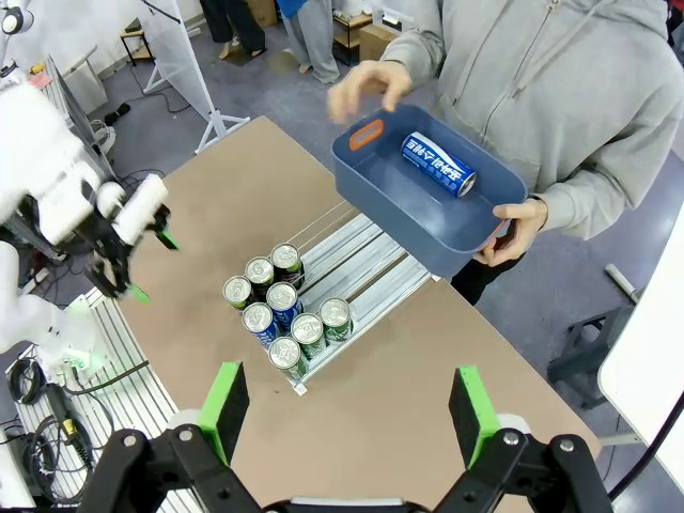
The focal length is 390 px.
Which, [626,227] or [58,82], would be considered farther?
[626,227]

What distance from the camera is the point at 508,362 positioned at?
0.71 meters

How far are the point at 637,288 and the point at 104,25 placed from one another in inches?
163.25

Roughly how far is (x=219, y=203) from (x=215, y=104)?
175.7cm

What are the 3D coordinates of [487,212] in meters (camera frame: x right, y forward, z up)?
(0.256, 0.635, 0.094)

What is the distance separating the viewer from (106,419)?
79.5 cm

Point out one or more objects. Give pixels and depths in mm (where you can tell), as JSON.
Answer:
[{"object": "blue bin", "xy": [428, 218]}, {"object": "dispenser", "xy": [368, 257], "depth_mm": 812}]

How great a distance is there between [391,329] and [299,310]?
19.2 centimetres

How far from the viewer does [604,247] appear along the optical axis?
1814 millimetres

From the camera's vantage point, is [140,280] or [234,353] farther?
[140,280]

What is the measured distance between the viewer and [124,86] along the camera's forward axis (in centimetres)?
248.6

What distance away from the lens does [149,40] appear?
1.97 meters

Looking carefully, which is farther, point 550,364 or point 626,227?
point 626,227

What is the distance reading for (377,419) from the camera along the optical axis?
0.68 meters

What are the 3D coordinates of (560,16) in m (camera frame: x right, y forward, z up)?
(0.307, 0.394, 0.349)

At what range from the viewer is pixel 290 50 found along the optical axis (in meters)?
2.52

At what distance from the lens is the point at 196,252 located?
32.99 inches

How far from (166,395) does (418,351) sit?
1.965ft
